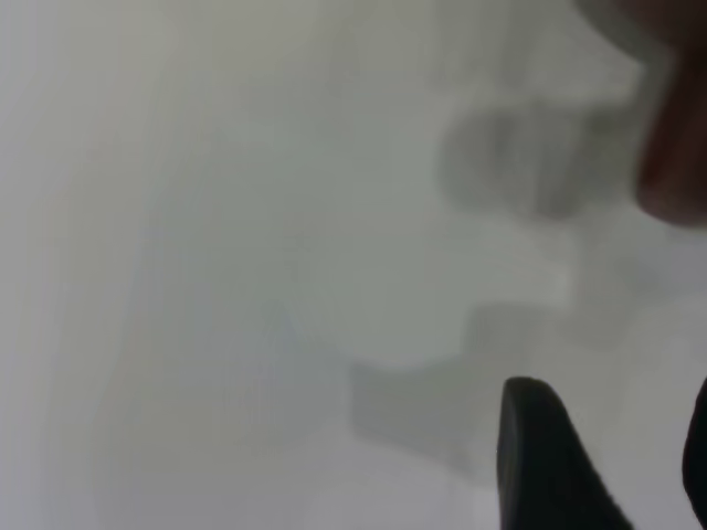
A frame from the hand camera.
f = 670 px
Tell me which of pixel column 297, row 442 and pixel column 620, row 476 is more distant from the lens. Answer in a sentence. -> Pixel column 297, row 442, it's more distant.
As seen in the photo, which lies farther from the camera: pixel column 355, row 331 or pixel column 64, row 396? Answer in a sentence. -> My answer is pixel column 64, row 396.
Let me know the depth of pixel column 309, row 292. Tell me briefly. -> Maybe 22.5 centimeters.
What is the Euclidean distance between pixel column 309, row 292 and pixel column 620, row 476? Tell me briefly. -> Roughly 11.1 centimeters in a straight line.
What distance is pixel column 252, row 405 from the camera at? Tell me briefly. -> Somewhere near 23.9 centimeters.
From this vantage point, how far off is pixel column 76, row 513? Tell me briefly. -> Around 27.1 centimeters.
